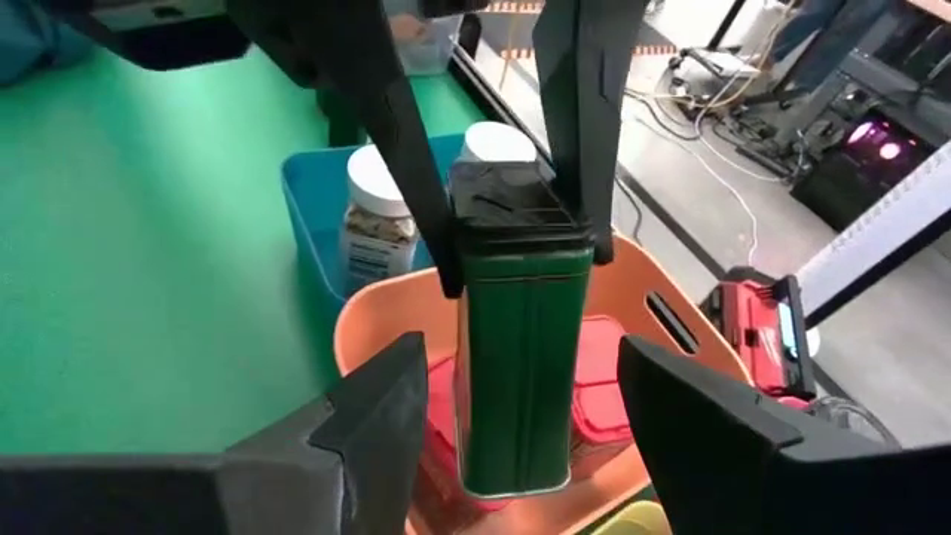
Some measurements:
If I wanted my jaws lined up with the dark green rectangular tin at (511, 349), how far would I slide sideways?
0.4 centimeters to the left.
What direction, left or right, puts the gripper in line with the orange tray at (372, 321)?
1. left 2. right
1.
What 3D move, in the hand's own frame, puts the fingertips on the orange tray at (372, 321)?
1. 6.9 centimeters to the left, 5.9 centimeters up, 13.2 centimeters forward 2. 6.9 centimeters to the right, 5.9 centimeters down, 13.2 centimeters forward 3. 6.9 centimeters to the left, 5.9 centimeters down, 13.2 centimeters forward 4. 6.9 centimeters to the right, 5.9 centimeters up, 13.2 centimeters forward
3.
